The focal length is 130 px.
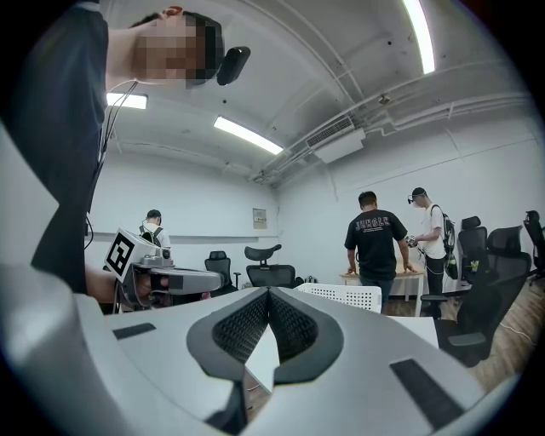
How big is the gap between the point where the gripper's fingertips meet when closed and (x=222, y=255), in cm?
261.5

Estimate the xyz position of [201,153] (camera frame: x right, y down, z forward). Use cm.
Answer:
(-142.3, -141.2, 226.9)

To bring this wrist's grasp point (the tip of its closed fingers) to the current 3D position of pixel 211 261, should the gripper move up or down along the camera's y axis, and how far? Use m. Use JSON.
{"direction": "down", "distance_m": 0.698}

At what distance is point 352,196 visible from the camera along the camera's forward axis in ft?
7.57

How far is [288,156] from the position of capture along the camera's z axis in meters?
2.71

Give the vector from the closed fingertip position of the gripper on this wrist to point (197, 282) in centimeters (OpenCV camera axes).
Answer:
(-9.4, 3.0, 4.8)

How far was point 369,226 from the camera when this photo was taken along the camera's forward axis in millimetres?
967

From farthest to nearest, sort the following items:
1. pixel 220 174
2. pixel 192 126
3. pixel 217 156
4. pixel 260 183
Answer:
pixel 260 183 > pixel 220 174 > pixel 217 156 > pixel 192 126

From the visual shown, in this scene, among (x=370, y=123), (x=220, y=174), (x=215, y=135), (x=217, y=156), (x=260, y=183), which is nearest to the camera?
(x=370, y=123)

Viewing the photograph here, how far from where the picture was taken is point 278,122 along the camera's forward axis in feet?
6.75

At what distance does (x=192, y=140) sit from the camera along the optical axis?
83.23 inches

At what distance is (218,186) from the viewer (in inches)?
111.11

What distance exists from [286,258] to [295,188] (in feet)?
6.41

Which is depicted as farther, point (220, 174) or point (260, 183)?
point (260, 183)

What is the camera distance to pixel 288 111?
1.77 metres

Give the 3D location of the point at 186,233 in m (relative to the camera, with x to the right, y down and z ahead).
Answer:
(-1.628, 0.217, 2.239)

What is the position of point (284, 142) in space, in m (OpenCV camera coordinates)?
(0.310, -1.778, 2.585)

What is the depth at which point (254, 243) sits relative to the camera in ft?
10.70

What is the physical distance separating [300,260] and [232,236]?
1.77m

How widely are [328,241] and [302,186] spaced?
1.52 metres

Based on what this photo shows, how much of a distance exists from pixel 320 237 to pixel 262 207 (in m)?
1.74

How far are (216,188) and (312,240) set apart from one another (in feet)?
8.37

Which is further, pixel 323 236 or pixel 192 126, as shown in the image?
pixel 323 236

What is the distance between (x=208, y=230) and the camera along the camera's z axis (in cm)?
252.8

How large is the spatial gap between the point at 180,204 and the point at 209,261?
1.24 meters

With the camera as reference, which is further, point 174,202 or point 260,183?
point 260,183

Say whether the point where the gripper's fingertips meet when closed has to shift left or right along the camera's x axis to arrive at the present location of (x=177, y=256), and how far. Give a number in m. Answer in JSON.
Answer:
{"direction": "left", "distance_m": 1.744}
